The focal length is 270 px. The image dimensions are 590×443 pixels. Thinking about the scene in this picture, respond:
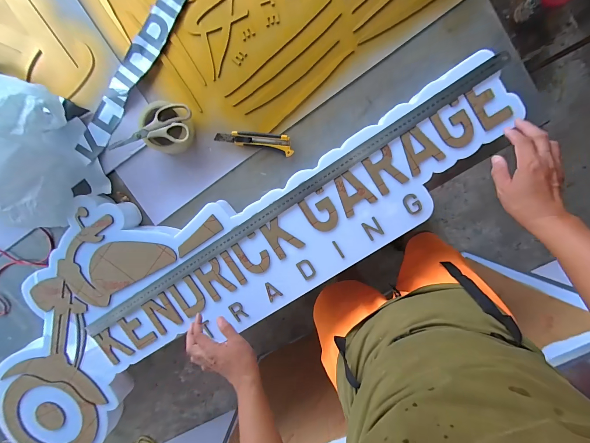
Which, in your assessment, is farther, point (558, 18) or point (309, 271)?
point (558, 18)

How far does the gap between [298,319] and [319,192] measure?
3.475 feet

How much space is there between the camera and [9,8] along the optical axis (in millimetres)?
615

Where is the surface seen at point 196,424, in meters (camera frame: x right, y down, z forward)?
(-0.588, 1.216, 1.625)

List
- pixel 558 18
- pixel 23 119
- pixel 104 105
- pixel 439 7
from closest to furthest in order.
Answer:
pixel 23 119 → pixel 439 7 → pixel 104 105 → pixel 558 18

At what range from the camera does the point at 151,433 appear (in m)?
1.57

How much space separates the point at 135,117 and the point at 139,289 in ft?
1.28

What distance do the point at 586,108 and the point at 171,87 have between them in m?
1.74

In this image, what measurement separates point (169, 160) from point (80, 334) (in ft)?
1.47

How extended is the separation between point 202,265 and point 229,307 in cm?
10.9

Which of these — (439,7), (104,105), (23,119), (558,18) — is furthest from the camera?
(558,18)

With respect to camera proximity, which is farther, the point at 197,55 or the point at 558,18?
the point at 558,18

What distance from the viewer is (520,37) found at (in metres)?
1.09

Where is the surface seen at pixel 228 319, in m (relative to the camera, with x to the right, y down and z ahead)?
(-0.146, 0.215, 0.596)

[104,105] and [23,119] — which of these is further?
[104,105]

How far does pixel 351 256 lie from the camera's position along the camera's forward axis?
0.56m

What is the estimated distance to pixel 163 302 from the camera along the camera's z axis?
23.40 inches

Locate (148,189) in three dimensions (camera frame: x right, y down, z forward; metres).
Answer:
(-0.346, -0.076, 0.641)

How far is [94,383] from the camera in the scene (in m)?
0.64

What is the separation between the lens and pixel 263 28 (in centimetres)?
57.4

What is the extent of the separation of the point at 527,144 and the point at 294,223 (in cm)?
40.5

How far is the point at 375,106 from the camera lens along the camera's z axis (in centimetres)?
57.8

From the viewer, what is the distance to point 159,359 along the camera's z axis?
140.6cm
